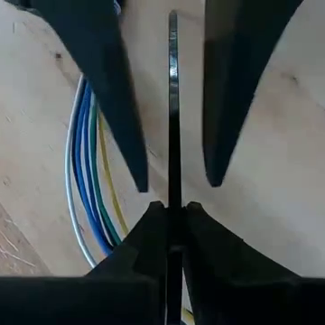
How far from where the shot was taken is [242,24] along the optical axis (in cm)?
7.7

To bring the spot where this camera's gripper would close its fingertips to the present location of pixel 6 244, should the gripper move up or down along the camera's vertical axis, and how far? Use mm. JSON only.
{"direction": "down", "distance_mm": 31}

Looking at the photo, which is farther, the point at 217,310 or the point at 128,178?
the point at 128,178

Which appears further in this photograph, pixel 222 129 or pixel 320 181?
pixel 320 181

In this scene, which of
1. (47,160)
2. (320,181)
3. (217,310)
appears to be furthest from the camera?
(47,160)

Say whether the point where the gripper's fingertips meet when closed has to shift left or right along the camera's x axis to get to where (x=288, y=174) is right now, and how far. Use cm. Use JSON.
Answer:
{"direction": "right", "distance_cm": 6.4}

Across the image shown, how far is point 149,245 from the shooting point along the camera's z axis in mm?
70

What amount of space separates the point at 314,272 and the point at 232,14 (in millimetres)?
135

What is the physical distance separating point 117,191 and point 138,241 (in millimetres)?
101

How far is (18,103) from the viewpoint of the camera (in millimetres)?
186

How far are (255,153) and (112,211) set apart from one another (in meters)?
0.087

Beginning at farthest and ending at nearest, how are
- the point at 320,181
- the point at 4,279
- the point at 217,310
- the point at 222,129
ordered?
the point at 320,181, the point at 222,129, the point at 217,310, the point at 4,279

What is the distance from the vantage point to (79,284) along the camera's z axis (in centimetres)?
3.4

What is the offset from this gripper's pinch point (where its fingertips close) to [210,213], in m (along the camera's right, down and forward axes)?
(0.023, 0.008, 0.053)

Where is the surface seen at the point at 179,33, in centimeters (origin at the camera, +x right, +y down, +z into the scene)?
(1.0, -7.7, 17.6)

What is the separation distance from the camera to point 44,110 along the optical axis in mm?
183

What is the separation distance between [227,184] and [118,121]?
9.0cm

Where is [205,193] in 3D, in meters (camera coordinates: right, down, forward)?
(0.023, 0.017, 0.164)

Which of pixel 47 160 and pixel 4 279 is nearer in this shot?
pixel 4 279

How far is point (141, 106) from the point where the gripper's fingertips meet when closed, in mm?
86

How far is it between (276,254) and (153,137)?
0.299 ft

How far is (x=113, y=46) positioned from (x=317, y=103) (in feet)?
0.415

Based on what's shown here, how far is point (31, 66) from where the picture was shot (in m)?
0.187

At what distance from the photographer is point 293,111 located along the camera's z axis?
163mm

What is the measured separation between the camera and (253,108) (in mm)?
166

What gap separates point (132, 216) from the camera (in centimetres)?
16.8

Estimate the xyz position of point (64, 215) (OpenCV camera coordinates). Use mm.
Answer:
(-59, 32, 173)
